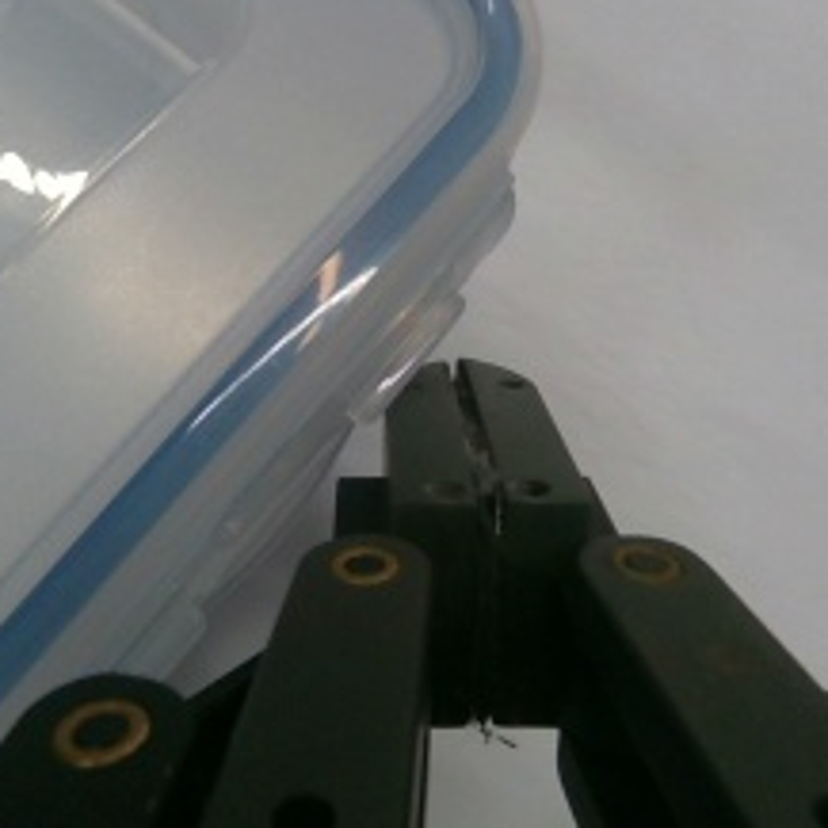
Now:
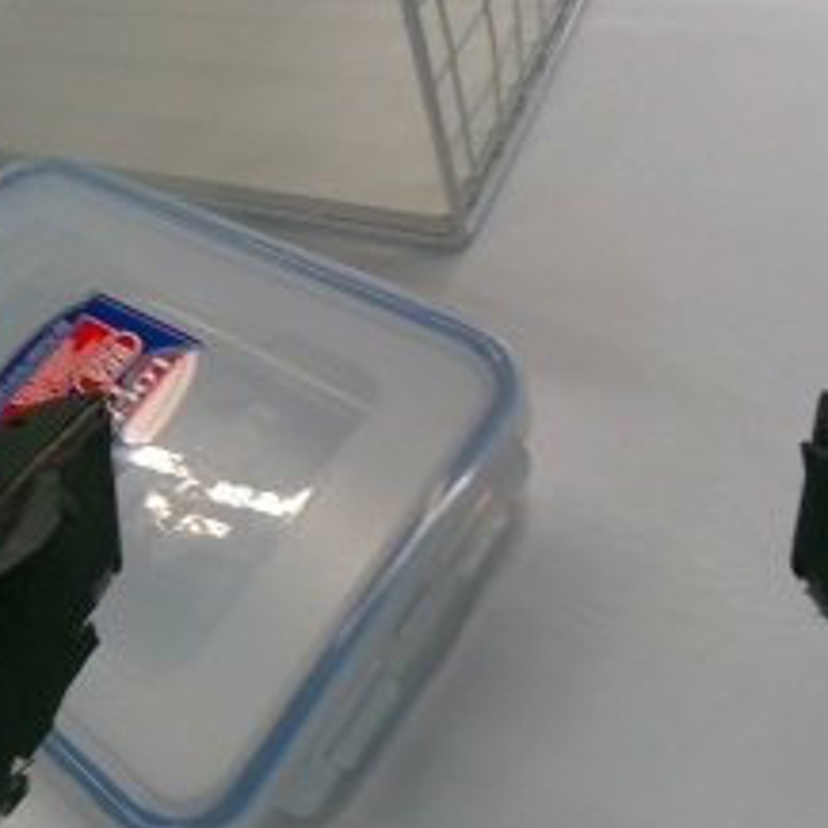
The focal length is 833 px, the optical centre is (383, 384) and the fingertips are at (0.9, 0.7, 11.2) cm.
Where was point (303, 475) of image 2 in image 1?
[70, 146]
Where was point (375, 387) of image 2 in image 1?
[226, 15]
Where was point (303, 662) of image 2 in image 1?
[37, 541]
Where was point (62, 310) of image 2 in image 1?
out of view
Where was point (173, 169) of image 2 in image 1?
out of view
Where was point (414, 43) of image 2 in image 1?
out of view
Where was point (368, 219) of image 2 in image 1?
out of view
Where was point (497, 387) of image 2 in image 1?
[483, 64]
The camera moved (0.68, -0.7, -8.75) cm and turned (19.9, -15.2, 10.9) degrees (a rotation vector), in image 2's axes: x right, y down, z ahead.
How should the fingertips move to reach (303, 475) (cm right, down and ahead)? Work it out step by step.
Match in image 1: (70, 146)
Lens distortion: small
Corrected for the turn = (70, 146) rotated by (-19.9, 15.2, -10.9) degrees = (301, 484)
Parallax in y = 484 - 475 = 9 px, too small to triangulate
Depth ≈ 17.7 cm
Right of the camera = (x - centre x) · depth / focal length = (303 - 383) · 17.7 / 833 = -1.7 cm
Down from the camera = (y - centre y) · depth / focal length = (475 - 384) · 17.7 / 833 = 1.9 cm
Offset = (right, down, depth) - fingertips = (-1.7, 1.9, 17.7) - (0.9, 0.7, 11.2) = (-2.6, 1.2, 6.5) cm
If I closed now, would that point be between the fingertips? no
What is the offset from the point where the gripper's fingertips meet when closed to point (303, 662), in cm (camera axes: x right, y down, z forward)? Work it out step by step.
Match in image 1: (37, 541)
Lens distortion: small
Corrected for the turn = (37, 541) rotated by (-19.9, 15.2, -10.9) degrees = (312, 901)
Parallax in y = 901 - 662 = 239 px
Pixels from centre = 901 - 384 = 517 px
Depth = (focal length · move down - pixels from centre · move ahead) / parallax = (833 · (-0.7) - 517 · (-8.75)) / 239 = (-583.1 - (-4523.75)) / 239 = 3940.65 / 239 = 16.5 cm
Right of the camera = (x - centre x) · depth / focal length = (303 - 383) · 16.5 / 833 = -1.6 cm
Down from the camera = (y - centre y) · depth / focal length = (662 - 384) · 16.5 / 833 = 5.5 cm
Offset = (right, down, depth) - fingertips = (-1.6, 5.5, 16.5) - (0.9, 0.7, 11.2) = (-2.5, 4.8, 5.3) cm
If I closed now, would that point be between the fingertips? no
